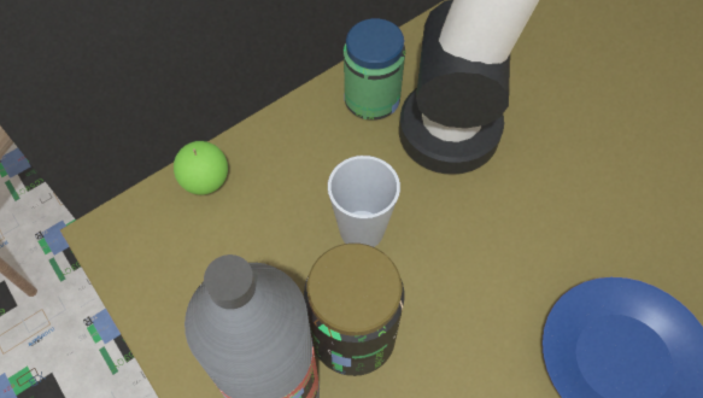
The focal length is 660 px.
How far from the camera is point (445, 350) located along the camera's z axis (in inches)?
27.30

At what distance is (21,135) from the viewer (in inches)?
40.00

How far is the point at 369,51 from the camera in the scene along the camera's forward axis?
0.742m

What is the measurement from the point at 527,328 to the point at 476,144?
214 mm

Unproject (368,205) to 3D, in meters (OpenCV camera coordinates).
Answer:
(0.019, 0.008, 0.756)

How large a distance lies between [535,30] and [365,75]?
285 mm

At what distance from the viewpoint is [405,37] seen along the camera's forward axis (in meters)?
0.897

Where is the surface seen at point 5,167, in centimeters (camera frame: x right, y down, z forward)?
(-101.6, -9.5, 188.5)

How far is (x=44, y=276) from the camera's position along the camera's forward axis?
5.644 feet

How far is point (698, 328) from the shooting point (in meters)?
0.690

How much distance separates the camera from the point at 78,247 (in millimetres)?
747

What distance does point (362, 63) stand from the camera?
742 mm

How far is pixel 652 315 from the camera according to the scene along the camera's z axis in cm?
70.5

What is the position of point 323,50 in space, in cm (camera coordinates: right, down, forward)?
(-5.8, -30.6, 137.0)
